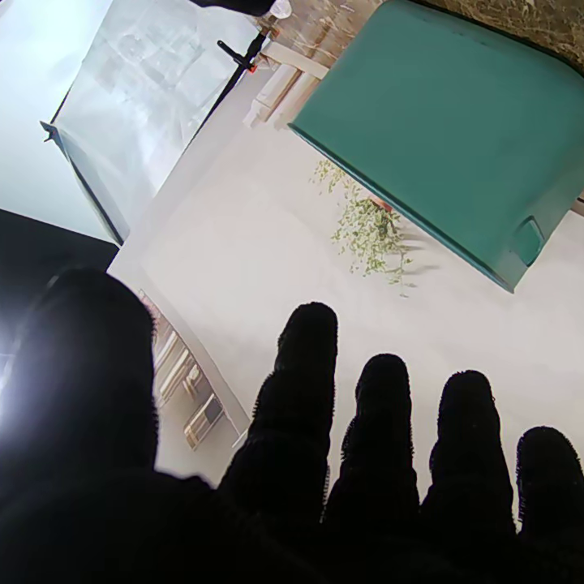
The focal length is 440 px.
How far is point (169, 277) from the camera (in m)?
1.153
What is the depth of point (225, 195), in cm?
110.2
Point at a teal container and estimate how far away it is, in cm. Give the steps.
Pixel: (461, 138)
Edges: (398, 211), (524, 39)
Span in the image = sqrt((524 - 398)^2 + (211 - 39)^2) = 213 px
Actual span: about 14.7 cm
Distance from the camera = focal length * actual span / span in the image = 440 * 14.7 / 213 = 30.4 cm
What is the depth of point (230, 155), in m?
1.131
